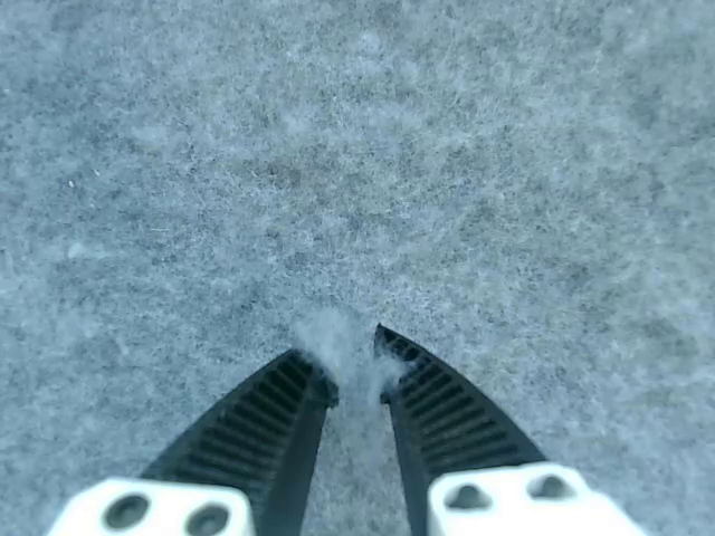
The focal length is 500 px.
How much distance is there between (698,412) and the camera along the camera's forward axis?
124 millimetres

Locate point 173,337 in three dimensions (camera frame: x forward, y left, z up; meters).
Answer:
(0.139, 0.050, -0.019)

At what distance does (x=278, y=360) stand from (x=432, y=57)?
0.090 meters

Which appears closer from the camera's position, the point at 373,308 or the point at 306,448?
the point at 306,448

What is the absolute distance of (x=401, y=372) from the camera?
0.115m

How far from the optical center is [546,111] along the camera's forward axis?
0.133 meters

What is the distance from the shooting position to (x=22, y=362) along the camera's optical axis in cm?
14.2

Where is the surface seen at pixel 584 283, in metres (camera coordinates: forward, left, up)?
(0.129, -0.058, -0.004)

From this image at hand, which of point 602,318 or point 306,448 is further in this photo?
point 602,318

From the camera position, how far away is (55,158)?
5.73 inches

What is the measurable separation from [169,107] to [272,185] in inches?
1.48

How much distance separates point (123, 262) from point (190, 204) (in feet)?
0.082

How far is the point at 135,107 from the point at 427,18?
85mm

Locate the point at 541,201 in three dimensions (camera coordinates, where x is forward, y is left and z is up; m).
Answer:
(0.132, -0.048, 0.017)

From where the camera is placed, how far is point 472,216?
0.437 feet

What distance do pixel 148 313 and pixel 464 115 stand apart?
10.2cm

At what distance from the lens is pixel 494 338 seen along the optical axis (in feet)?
0.428

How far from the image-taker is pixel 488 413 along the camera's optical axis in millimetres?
95

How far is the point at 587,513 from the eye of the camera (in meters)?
0.070

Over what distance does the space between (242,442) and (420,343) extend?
0.057 metres
